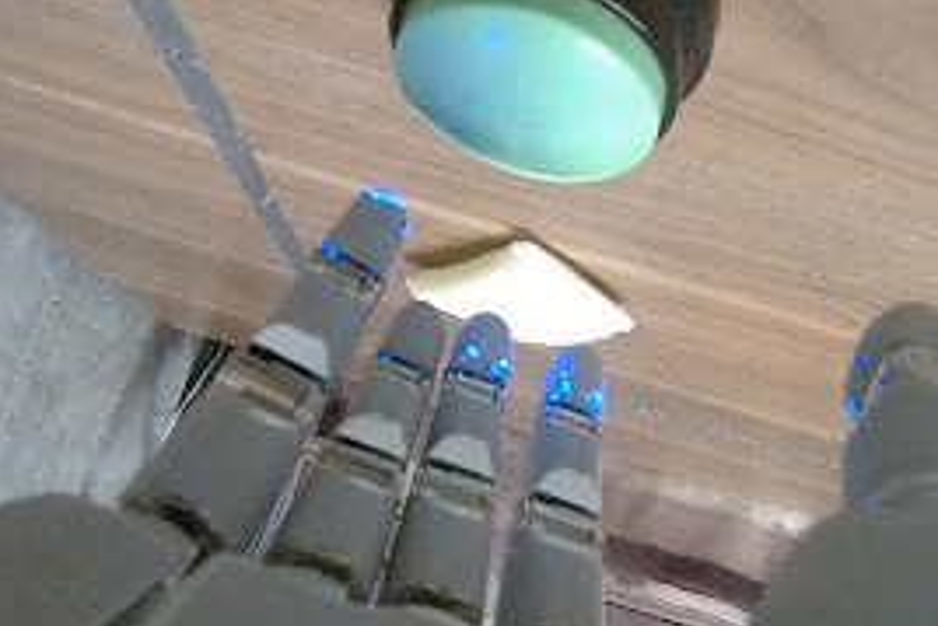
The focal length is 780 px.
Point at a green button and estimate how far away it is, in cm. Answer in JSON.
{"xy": [533, 78], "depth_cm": 18.5}
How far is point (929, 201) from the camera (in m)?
0.249
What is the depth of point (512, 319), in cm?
41.6
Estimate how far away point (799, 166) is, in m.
0.249
